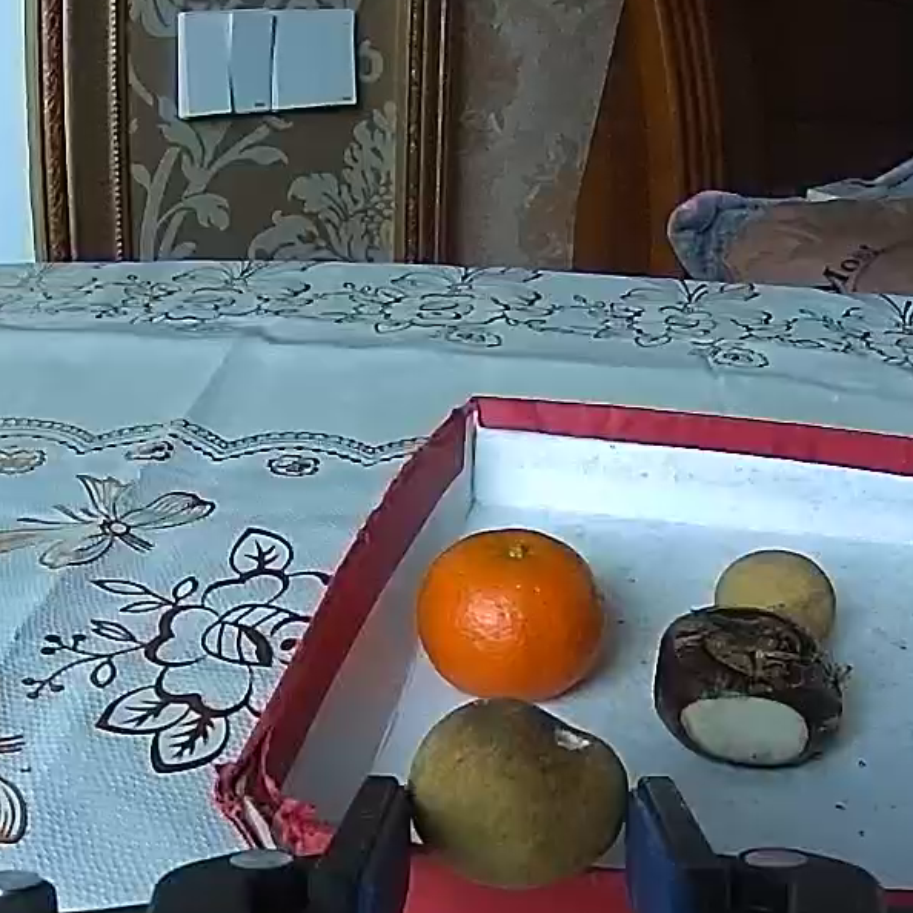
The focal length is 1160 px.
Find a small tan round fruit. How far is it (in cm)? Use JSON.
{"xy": [514, 793], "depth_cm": 14.8}
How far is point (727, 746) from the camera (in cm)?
24.5
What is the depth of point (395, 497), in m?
0.290
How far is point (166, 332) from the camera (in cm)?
50.3
